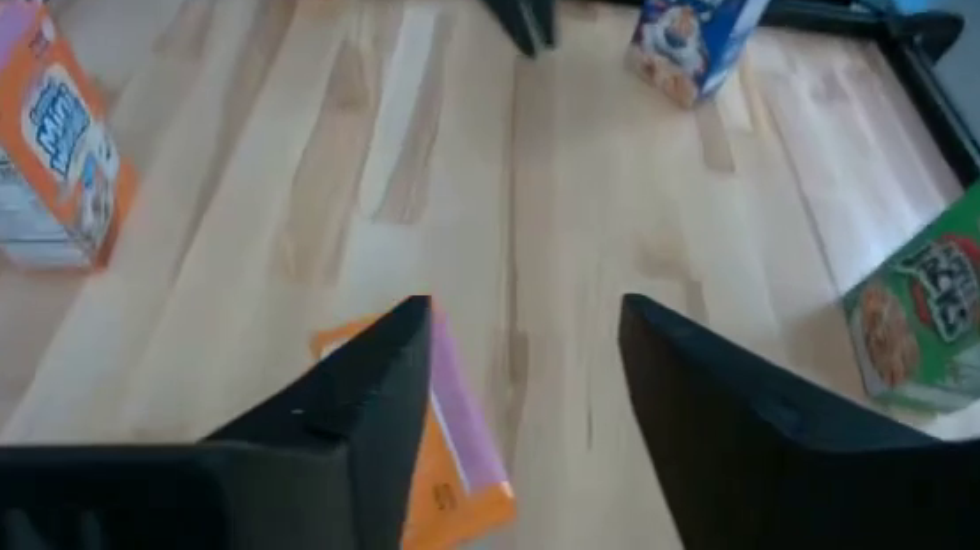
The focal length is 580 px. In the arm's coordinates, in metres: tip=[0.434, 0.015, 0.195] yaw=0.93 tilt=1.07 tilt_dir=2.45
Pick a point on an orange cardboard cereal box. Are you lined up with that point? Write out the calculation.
Orange cardboard cereal box: pixel (462, 499)
Going straight down, the gripper lands at: (493, 460)
Gap right in the picture ≈ -0.009 m
Gap up in the picture ≈ -0.010 m
Picture right, in the arm's axes = (cos(yaw), sin(yaw)) = (cos(0.93), sin(0.93)) = (0.598, 0.802)
Picture up, in the arm's axes = (-sin(yaw), cos(yaw)) = (-0.802, 0.598)
Move = gap right · picture right + gap up · picture up = -0.009 · (0.598, 0.802) + (-0.010) · (-0.802, 0.598) = (0.003, -0.013) m
Target = tip + move = (0.434, 0.015) + (0.003, -0.013) = (0.437, 0.002) m
Length of the move = √(0.003² + (-0.013)²) = 0.013 m
Lined up (within 0.02 m)? 0.013 < 0.02, so yes
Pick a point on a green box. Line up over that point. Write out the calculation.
Green box: pixel (950, 310)
Going straight down, the gripper lands at: (493, 460)
Gap right in the picture ≈ 0.230 m
Gap up in the picture ≈ 0.095 m
Picture right, in the arm's axes = (cos(yaw), sin(yaw)) = (cos(0.93), sin(0.93)) = (0.598, 0.802)
Picture up, in the arm's axes = (-sin(yaw), cos(yaw)) = (-0.802, 0.598)
Move = gap right · picture right + gap up · picture up = 0.230 · (0.598, 0.802) + 0.095 · (-0.802, 0.598) = (0.061, 0.241) m
Target = tip + move = (0.434, 0.015) + (0.061, 0.241) = (0.495, 0.256) m
Length of the move = √(0.061² + 0.241²) = 0.249 m
Lined up before moving (within 0.02 m)? 0.249 ≥ 0.02, so no
